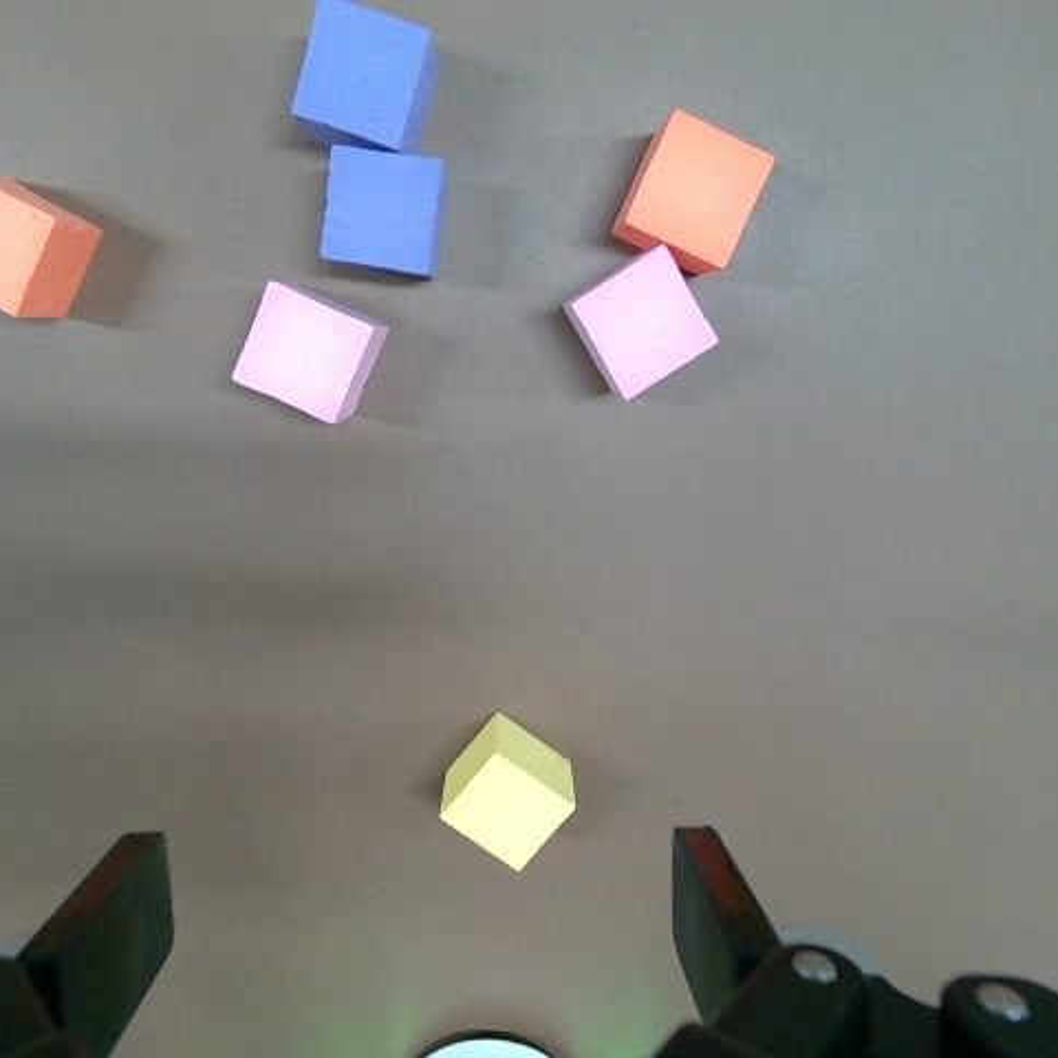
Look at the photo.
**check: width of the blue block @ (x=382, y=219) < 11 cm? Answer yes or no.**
Yes

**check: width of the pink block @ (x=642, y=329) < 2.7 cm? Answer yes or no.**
No

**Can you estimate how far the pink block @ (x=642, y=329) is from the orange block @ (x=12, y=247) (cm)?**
About 34.7 cm

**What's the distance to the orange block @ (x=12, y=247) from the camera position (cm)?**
About 46.4 cm

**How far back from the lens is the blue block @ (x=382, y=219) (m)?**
About 0.452 m

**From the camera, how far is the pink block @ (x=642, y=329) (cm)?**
About 45.9 cm

